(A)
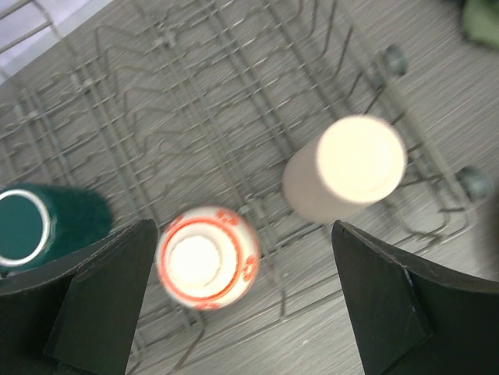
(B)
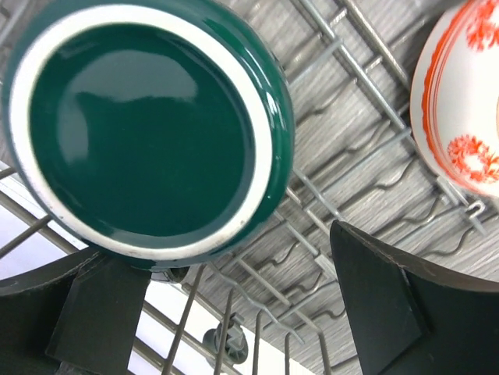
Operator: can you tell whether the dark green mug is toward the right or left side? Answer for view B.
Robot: left
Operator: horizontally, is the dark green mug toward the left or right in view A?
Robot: left
